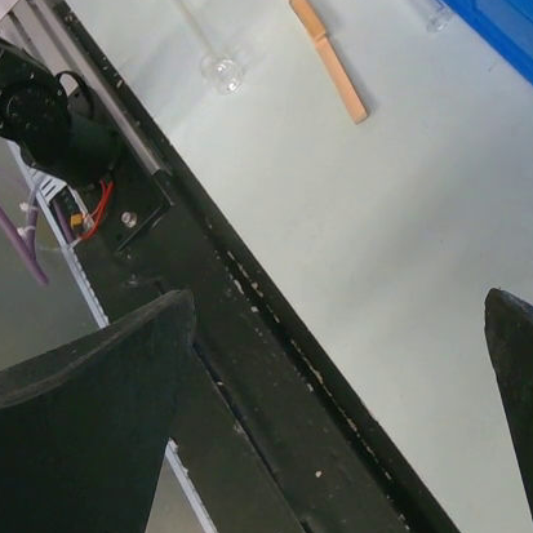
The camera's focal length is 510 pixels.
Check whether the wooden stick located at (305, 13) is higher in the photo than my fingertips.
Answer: Yes
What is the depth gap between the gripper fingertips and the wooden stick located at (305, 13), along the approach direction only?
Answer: Approx. 14.0 in
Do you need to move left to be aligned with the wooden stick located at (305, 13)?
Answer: Yes
